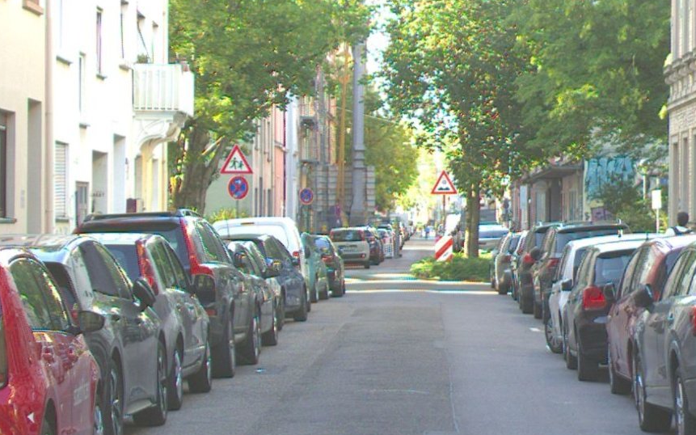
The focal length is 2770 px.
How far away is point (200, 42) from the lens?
73.8 meters

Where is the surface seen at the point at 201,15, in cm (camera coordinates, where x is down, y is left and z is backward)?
(-512, 375, -7120)

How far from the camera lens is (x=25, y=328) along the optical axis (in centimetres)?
1428

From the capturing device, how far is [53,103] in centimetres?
4587

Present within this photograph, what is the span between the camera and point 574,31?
253 ft

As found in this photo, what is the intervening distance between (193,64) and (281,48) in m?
11.5

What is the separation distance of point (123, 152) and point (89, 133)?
23.6 ft

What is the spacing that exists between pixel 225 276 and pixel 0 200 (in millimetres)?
13888

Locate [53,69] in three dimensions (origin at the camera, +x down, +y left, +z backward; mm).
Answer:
(-2343, 4657, -44254)

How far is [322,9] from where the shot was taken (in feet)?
238

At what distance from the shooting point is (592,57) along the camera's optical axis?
2718 inches

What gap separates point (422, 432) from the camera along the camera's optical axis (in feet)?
67.8

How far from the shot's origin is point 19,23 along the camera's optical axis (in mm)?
41231

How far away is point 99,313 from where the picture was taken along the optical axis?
16.6 metres

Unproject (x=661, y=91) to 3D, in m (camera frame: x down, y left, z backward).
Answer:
(-3.06, -7.65, -67.40)
